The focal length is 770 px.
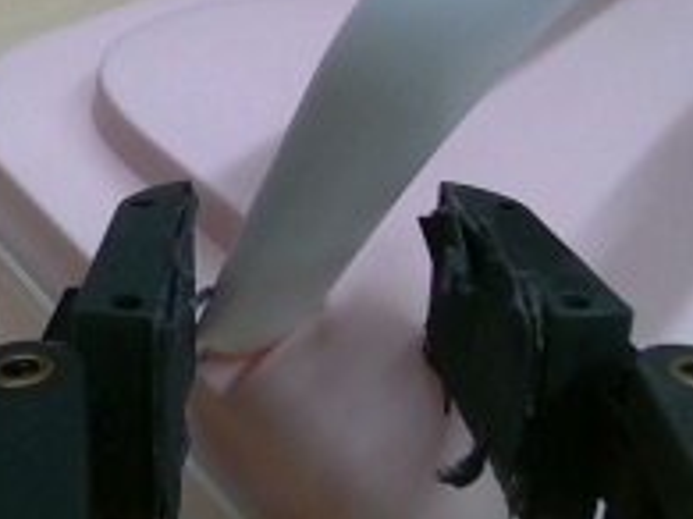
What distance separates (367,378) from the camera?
0.345ft

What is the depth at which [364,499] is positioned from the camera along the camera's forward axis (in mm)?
95

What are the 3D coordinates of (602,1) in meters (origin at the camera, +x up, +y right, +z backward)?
(0.070, 0.069, -0.214)

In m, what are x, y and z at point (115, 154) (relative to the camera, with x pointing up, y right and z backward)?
(0.022, -0.048, -0.155)

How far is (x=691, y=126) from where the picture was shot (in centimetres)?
18.7

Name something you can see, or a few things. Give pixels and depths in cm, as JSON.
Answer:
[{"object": "box lid", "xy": [637, 193], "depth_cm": 17.0}, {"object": "handle", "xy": [424, 51], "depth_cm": 6.9}]

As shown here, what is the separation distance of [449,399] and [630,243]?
7.0 cm

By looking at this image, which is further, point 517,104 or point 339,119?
point 517,104

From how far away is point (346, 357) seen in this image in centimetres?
10.8

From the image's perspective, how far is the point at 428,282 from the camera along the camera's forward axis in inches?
5.04

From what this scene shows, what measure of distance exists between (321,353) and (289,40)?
0.092 meters

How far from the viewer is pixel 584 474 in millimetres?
80

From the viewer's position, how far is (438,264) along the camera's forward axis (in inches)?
3.96

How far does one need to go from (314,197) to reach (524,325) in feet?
0.079

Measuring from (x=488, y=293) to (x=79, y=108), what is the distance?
108 millimetres

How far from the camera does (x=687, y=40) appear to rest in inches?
8.18

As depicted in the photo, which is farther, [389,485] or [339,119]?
[389,485]

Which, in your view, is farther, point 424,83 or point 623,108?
point 623,108
